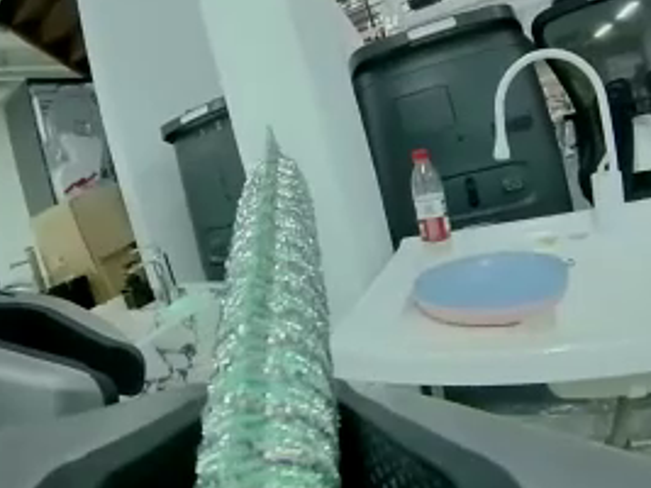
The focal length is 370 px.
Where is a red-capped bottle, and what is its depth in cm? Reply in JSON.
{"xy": [432, 198], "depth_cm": 72.3}
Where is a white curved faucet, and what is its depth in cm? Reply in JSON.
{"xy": [610, 189], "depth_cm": 54.4}
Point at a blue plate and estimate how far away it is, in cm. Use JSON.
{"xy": [488, 286], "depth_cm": 58.3}
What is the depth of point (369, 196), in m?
0.856
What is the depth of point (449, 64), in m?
0.937
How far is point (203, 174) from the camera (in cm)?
134.6
